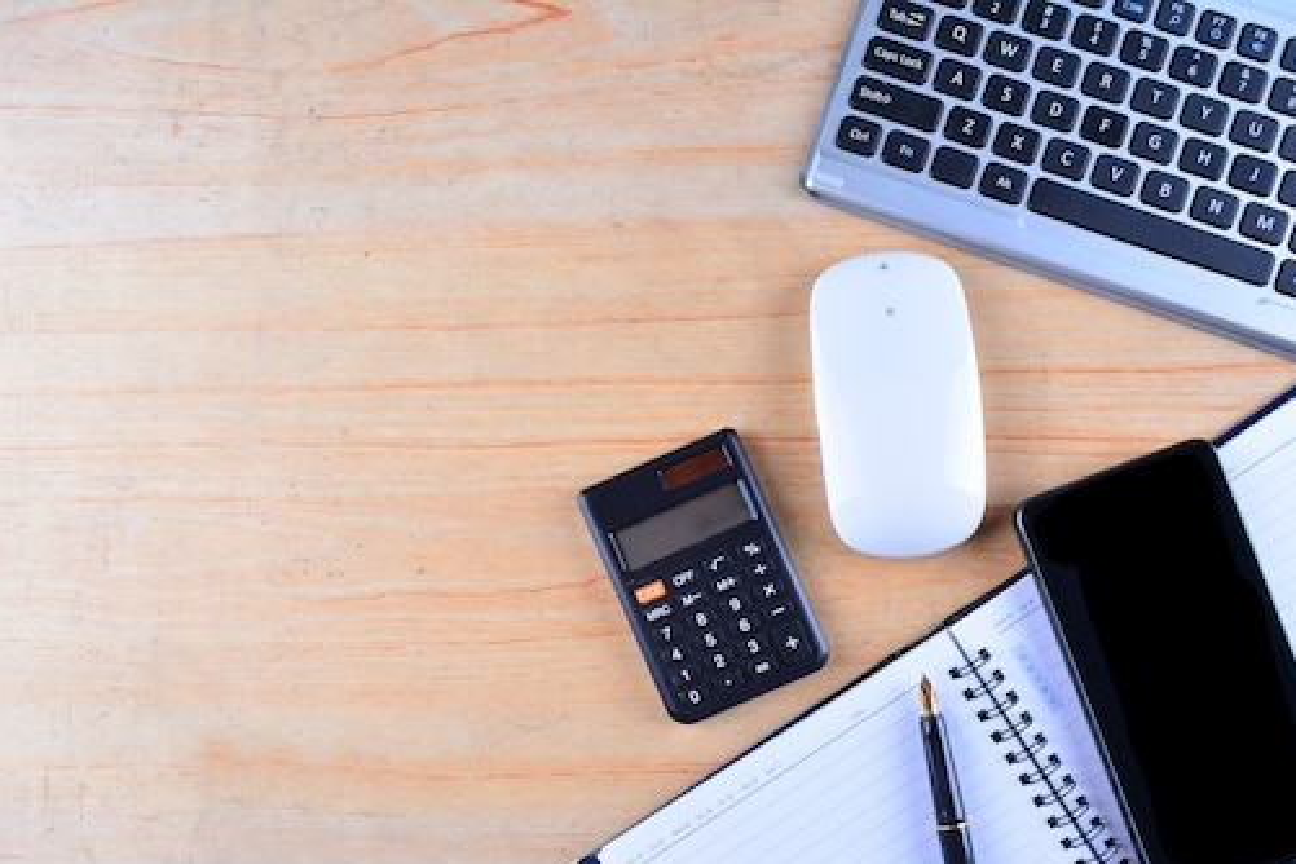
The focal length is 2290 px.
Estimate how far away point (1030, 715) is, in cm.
83.6
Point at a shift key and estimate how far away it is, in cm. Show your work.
Location: (896, 104)
Endpoints: (852, 89), (940, 117)
Size in pixels = √((940 - 852)² + (117 - 89)²) = 92 px
Actual size ≈ 3.4 cm
Distance from the camera = focal length × actual size / size in pixels = 2290 × 3.4 / 92 = 84.6 cm
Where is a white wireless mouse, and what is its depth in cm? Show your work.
Location: (898, 404)
Endpoints: (883, 252), (914, 554)
Size in pixels = √((914 - 883)² + (554 - 252)²) = 304 px
Actual size ≈ 10.9 cm
Distance from the camera = focal length × actual size / size in pixels = 2290 × 10.9 / 304 = 82.1 cm
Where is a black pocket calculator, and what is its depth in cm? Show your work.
Location: (704, 578)
Endpoints: (655, 459), (754, 694)
Size in pixels = √((754 - 655)² + (694 - 459)²) = 255 px
Actual size ≈ 9.3 cm
Distance from the camera = focal length × actual size / size in pixels = 2290 × 9.3 / 255 = 83.5 cm
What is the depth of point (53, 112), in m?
0.87
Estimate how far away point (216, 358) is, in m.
0.86
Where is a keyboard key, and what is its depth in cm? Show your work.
Location: (1152, 231)
Endpoints: (1033, 192), (1271, 272)
Size in pixels = √((1271 - 1033)² + (272 - 192)²) = 251 px
Actual size ≈ 9.1 cm
Distance from the camera = focal length × actual size / size in pixels = 2290 × 9.1 / 251 = 83.0 cm
